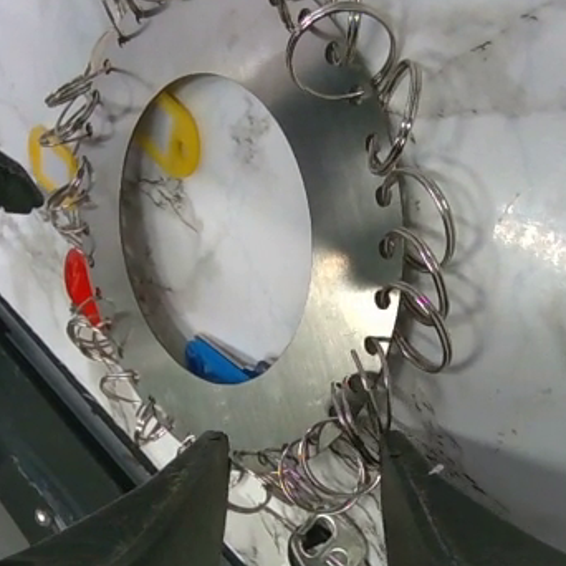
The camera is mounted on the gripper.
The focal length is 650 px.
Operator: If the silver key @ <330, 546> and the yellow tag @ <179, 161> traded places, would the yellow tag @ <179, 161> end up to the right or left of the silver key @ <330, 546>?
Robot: right
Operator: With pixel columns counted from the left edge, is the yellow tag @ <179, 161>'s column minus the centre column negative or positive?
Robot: negative
